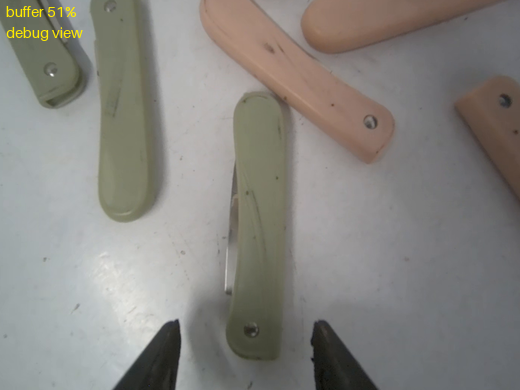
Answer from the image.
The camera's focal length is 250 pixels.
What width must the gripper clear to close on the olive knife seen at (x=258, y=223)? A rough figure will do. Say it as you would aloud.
two centimetres
